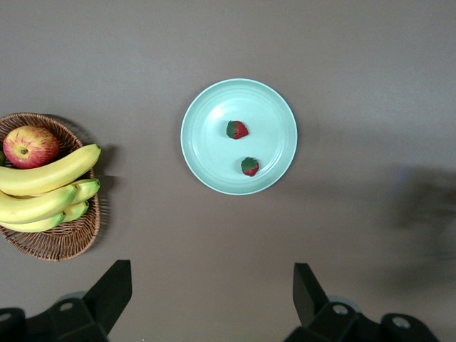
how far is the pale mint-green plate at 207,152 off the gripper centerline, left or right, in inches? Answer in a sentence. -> The side offset from the fingertips to the pale mint-green plate at 207,152 works out to 1.2 inches to the left.
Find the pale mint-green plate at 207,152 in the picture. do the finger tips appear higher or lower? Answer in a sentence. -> In the picture, the finger tips appear lower than the pale mint-green plate at 207,152.
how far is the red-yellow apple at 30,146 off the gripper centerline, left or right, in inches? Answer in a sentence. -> The side offset from the fingertips to the red-yellow apple at 30,146 works out to 12.1 inches to the left.
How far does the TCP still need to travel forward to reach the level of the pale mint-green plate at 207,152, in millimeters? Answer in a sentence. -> Looking down the gripper's axis, the fingertips are behind the pale mint-green plate at 207,152 by 338 millimeters.
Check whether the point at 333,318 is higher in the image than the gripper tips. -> No.
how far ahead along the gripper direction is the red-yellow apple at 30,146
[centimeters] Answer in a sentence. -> Depth-wise, along the approach, the red-yellow apple at 30,146 lies in front of the fingers by 27.9 centimeters.
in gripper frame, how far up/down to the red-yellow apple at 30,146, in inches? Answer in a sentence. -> The TCP, moving up or down in the end effector's frame to center on the red-yellow apple at 30,146, needs to go 3.2 inches up.
